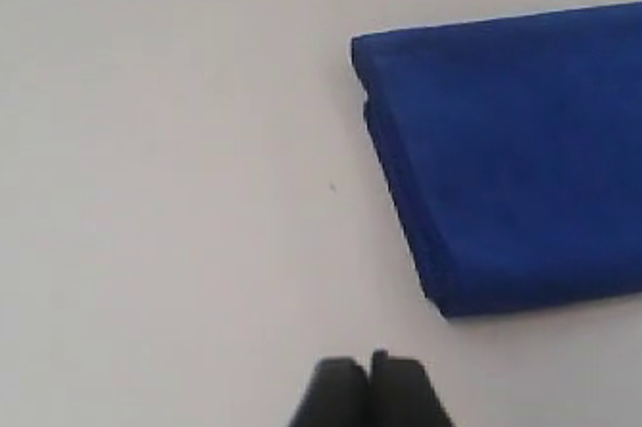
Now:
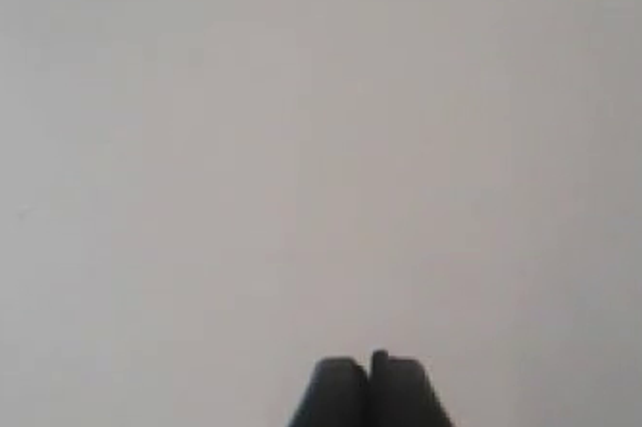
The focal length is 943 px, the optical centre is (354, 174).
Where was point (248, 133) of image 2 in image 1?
out of view
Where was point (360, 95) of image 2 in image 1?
out of view
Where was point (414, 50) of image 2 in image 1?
[139, 399]
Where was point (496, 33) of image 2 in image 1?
[203, 371]
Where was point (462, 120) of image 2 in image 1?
out of view
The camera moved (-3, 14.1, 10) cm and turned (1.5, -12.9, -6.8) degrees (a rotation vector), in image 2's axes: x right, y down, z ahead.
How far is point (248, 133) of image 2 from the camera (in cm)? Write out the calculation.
Same point in image 1: out of view, so can't triangulate
Depth ≈ 28.9 cm
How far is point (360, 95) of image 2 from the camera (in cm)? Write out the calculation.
Same point in image 1: out of view, so can't triangulate
Depth ≈ 29.9 cm
